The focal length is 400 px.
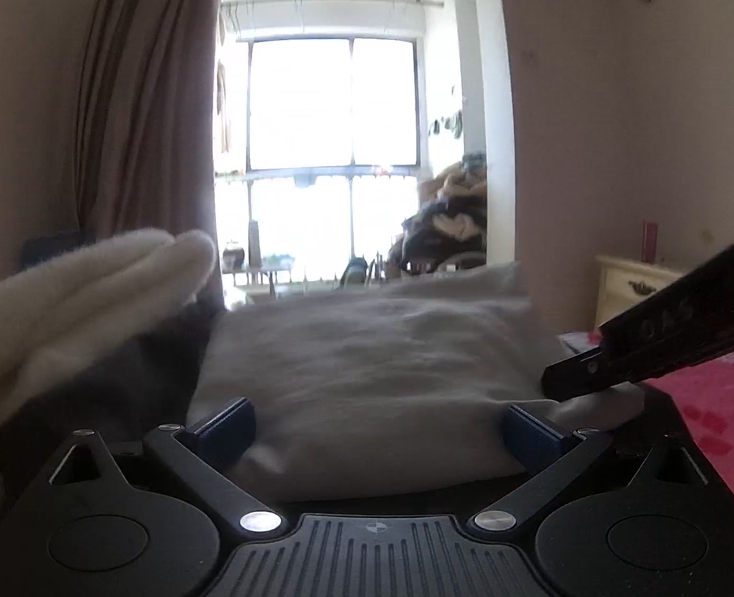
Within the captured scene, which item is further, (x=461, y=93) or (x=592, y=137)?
(x=461, y=93)

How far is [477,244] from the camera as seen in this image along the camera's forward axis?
1971 millimetres

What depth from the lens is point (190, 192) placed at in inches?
50.78

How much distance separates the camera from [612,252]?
1593 mm

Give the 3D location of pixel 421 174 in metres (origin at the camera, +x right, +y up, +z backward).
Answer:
(0.444, 1.019, -3.137)

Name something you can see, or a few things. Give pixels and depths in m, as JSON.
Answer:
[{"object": "folded pale grey garment", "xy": [377, 357], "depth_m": 0.187}, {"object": "cream nightstand", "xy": [631, 283], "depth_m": 1.305}, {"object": "dark cloth", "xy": [154, 368], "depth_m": 0.193}]

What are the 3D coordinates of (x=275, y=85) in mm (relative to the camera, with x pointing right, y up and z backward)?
(-747, 1724, -2840)

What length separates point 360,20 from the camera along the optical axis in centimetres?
269.1

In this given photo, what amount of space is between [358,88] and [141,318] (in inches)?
127.86

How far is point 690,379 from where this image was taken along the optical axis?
47.4cm

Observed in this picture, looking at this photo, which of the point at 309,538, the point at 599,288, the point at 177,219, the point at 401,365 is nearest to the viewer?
the point at 309,538

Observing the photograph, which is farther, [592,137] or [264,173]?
[264,173]

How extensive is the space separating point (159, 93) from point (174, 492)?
59.89 inches

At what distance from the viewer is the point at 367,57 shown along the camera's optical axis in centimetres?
290.7

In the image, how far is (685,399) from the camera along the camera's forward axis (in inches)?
16.65

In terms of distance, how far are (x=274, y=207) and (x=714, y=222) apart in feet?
9.446

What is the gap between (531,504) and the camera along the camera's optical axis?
6.4 centimetres

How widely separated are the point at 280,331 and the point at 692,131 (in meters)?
1.899
